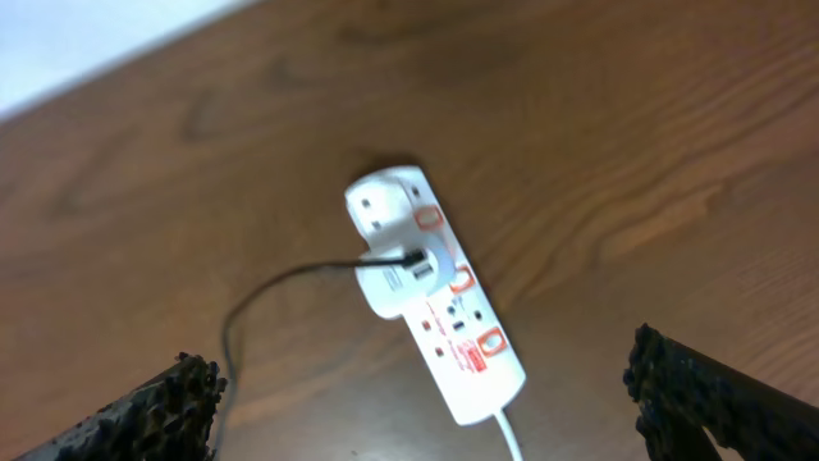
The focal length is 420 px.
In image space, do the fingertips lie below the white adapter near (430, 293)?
yes
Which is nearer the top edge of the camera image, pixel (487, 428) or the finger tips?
the finger tips
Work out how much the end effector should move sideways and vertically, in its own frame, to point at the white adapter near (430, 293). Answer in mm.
right by 17 millimeters / down by 96 millimeters
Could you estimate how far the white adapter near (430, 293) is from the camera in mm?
approx. 299 millimeters
